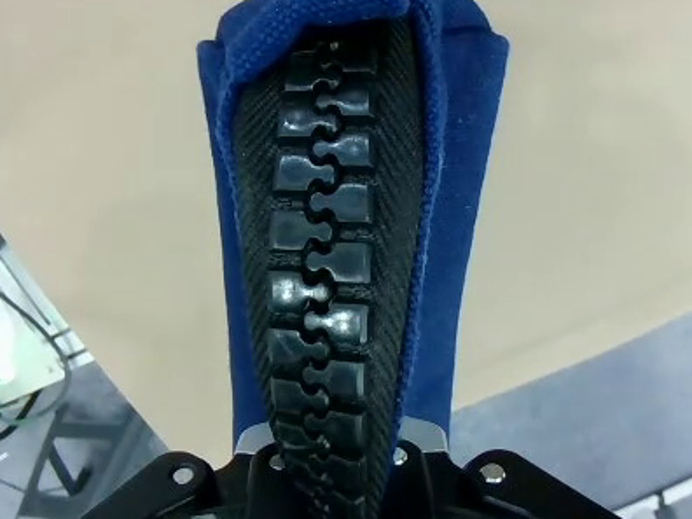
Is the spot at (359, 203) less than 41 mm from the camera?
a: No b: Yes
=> a
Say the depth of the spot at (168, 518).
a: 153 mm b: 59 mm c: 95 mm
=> c
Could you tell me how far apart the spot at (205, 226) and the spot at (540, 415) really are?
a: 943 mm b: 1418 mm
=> b
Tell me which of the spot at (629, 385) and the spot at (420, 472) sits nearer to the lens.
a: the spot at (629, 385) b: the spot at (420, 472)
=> b
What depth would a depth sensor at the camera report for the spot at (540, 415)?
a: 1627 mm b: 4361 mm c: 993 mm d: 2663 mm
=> a
